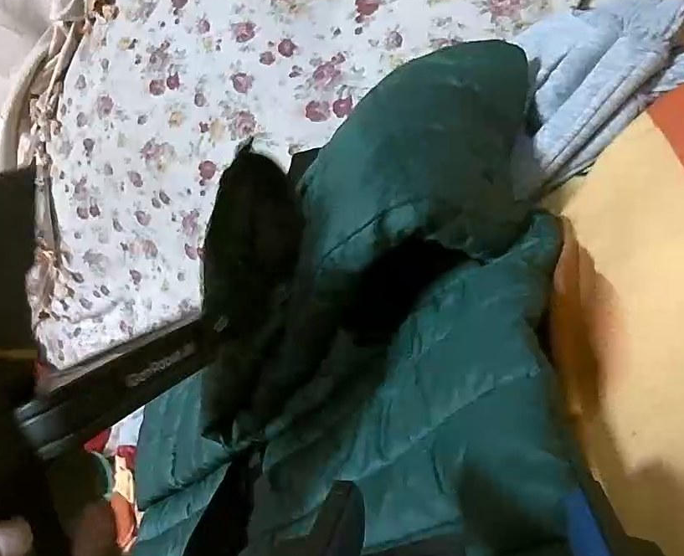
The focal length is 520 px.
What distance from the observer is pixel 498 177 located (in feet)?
0.763

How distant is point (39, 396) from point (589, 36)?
33.8 centimetres

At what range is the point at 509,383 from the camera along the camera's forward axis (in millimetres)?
142

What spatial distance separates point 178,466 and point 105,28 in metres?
0.561

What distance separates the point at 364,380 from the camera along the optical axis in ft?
0.780

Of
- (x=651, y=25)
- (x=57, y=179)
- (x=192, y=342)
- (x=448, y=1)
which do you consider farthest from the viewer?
(x=57, y=179)

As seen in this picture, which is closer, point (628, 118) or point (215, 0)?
point (628, 118)

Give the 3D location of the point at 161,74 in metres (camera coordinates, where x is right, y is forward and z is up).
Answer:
(-0.229, 0.573, 0.250)

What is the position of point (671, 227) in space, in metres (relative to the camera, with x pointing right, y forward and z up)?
(0.126, 0.172, 0.024)

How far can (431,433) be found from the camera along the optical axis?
16.2 centimetres

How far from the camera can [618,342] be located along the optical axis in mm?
157

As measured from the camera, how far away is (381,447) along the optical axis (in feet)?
0.606

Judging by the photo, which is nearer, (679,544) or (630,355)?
(679,544)

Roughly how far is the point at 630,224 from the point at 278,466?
0.216m

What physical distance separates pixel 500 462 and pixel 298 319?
0.126m

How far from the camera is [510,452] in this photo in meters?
0.126

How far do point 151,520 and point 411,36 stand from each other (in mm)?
491

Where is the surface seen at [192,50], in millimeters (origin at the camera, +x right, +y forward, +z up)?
(-183, 543, 264)

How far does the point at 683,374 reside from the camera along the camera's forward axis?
127 mm

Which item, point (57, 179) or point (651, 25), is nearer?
point (651, 25)

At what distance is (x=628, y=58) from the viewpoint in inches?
9.66

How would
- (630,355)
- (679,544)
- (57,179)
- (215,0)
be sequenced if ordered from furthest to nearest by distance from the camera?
1. (57,179)
2. (215,0)
3. (630,355)
4. (679,544)

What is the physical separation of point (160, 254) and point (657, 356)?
65.1 cm
